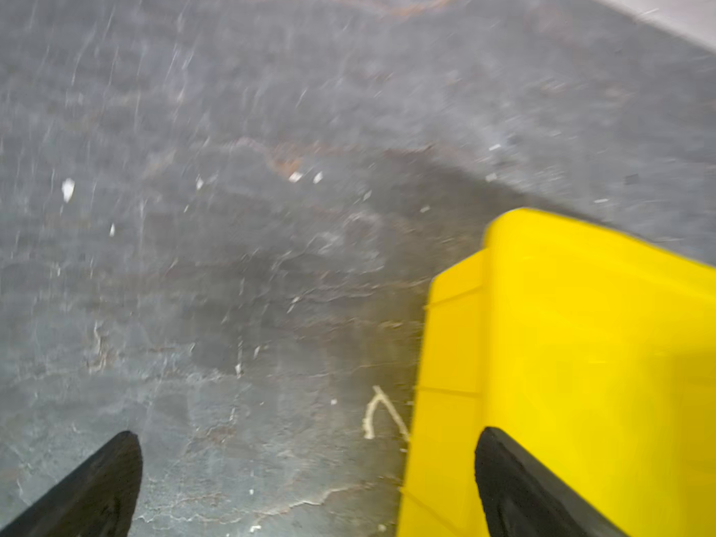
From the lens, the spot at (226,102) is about 0.212 metres away.
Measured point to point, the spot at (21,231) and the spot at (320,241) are 0.163 metres apart.
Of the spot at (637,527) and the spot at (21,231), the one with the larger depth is the spot at (637,527).
